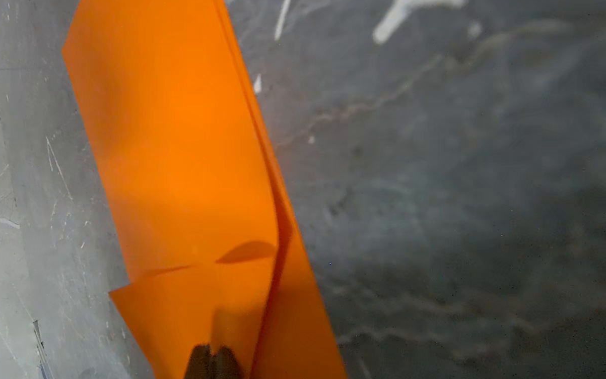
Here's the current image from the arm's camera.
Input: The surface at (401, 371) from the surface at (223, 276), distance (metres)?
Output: about 0.044 m
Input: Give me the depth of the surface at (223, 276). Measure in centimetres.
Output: about 8.7 cm
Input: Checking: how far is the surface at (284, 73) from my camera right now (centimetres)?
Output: about 6.3 cm
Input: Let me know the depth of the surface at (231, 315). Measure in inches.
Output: about 3.4 in
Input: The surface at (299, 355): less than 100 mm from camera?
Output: yes
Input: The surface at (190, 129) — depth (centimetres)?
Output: about 8.5 cm
